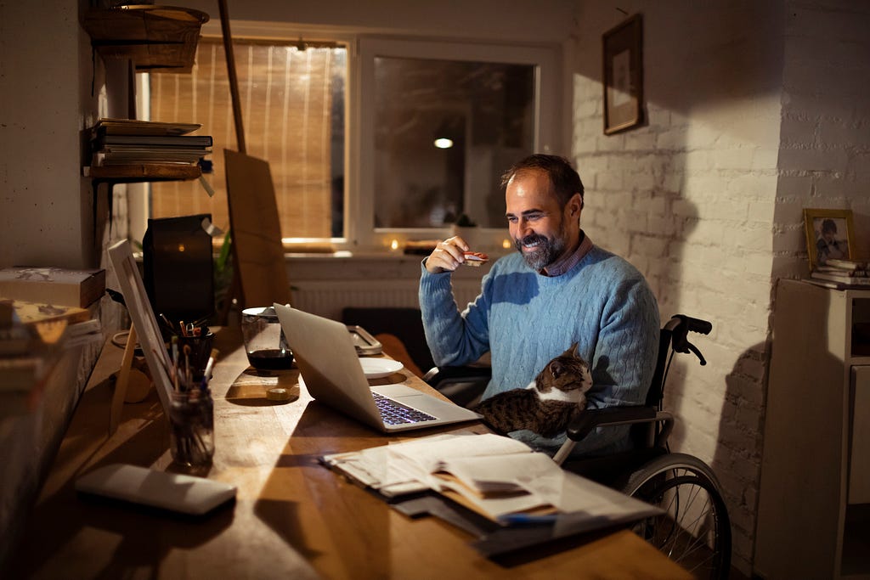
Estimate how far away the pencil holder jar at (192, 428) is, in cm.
130.7
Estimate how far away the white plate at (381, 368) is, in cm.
204.7
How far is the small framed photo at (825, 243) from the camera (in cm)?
253.5
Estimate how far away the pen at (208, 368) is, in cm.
194.5
